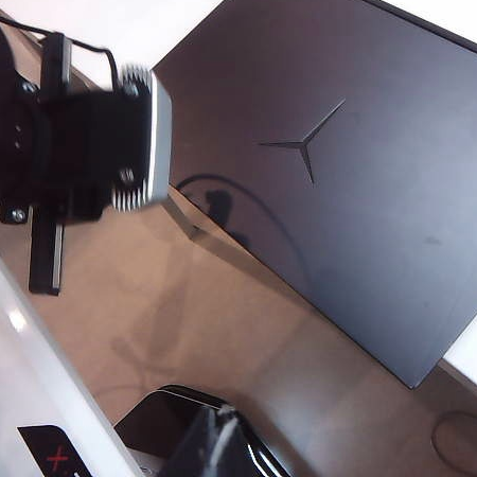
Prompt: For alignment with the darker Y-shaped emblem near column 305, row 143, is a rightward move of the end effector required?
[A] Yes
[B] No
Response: A

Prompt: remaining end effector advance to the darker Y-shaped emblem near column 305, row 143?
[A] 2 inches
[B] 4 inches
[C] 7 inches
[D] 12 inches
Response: D

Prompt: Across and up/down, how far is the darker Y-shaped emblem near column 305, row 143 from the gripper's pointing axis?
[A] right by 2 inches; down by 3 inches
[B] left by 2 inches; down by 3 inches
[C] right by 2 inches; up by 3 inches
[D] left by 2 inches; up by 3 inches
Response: A

